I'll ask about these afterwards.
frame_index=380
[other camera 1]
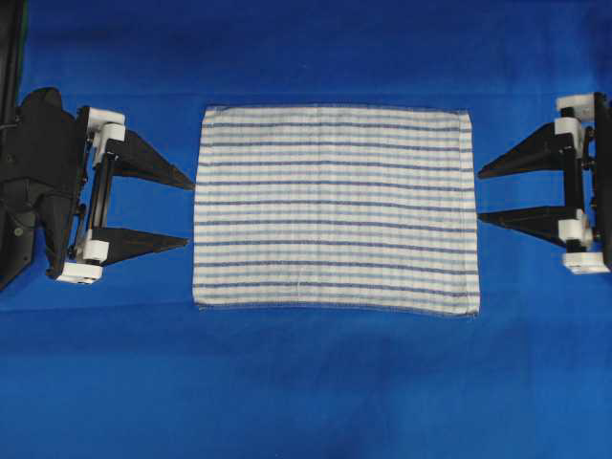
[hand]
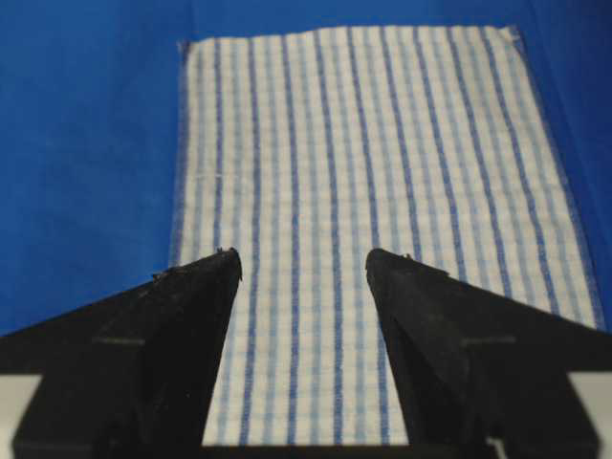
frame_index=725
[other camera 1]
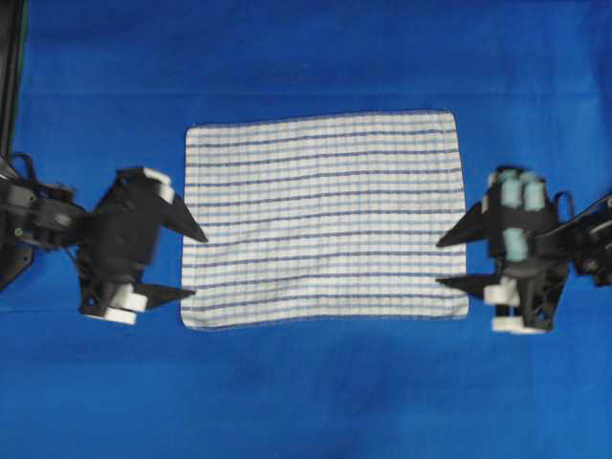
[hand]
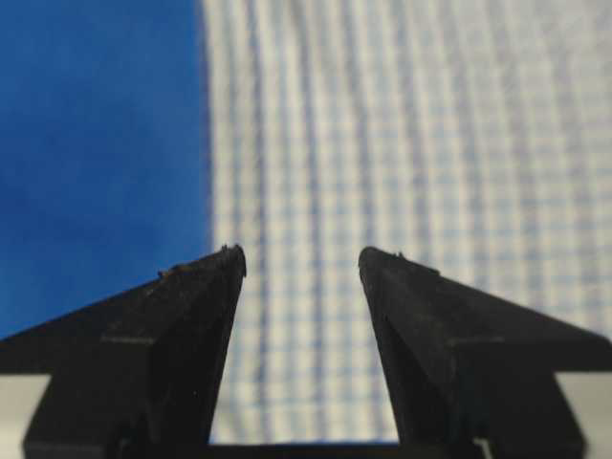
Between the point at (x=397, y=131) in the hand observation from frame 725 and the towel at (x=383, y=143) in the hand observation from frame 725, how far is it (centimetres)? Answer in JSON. {"estimate_cm": 1.0}
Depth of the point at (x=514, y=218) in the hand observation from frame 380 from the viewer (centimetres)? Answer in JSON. {"estimate_cm": 42.0}
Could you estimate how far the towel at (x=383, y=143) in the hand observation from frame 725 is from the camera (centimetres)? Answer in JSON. {"estimate_cm": 32.2}
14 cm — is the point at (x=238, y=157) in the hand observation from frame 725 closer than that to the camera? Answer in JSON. {"estimate": false}
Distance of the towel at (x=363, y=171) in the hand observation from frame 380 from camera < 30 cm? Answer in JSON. {"estimate": false}
